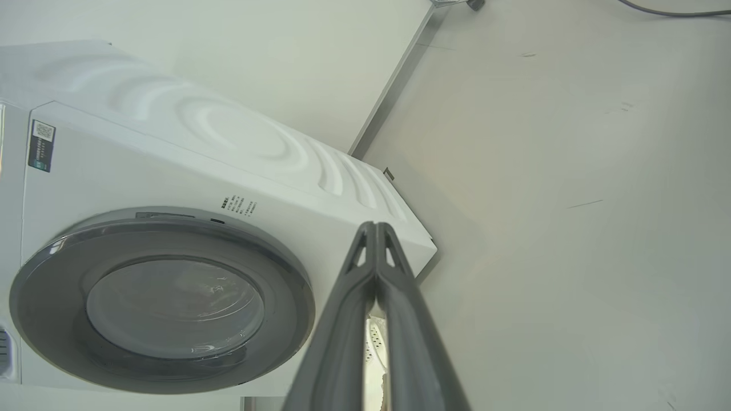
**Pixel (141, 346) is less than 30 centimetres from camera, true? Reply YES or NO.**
NO.

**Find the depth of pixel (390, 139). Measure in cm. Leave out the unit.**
93.2

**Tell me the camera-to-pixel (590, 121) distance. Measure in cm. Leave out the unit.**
46.1

